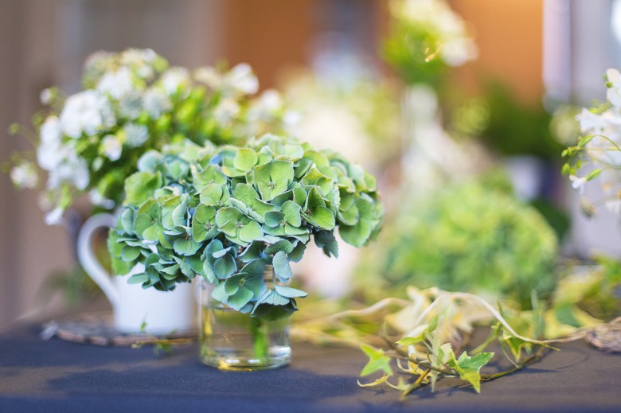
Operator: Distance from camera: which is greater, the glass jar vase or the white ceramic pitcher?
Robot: white ceramic pitcher
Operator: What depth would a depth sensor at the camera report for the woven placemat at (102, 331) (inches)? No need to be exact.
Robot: 31
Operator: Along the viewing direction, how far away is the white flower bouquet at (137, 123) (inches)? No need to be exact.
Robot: 30
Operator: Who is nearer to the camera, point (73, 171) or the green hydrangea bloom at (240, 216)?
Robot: green hydrangea bloom at (240, 216)
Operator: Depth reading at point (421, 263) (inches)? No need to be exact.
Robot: 38
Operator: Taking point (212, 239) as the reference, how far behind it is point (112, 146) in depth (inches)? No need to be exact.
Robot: 4
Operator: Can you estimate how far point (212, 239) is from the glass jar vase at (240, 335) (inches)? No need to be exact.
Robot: 3
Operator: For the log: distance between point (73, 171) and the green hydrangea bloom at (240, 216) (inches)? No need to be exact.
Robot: 8
